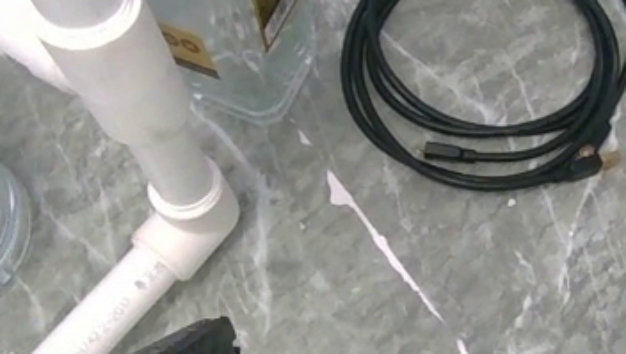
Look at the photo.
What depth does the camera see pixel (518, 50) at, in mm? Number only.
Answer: 440
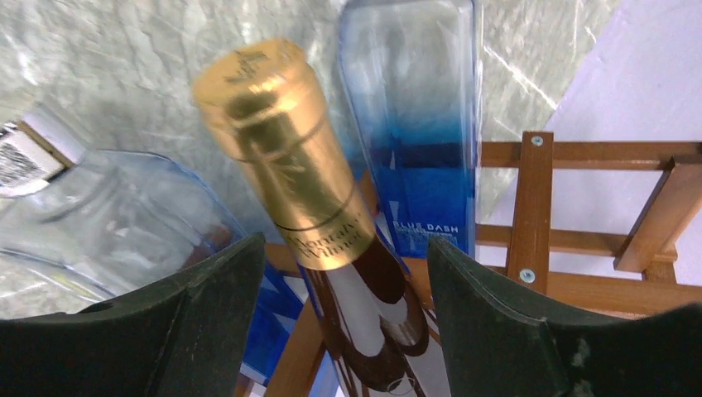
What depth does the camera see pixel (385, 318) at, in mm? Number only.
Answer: 141
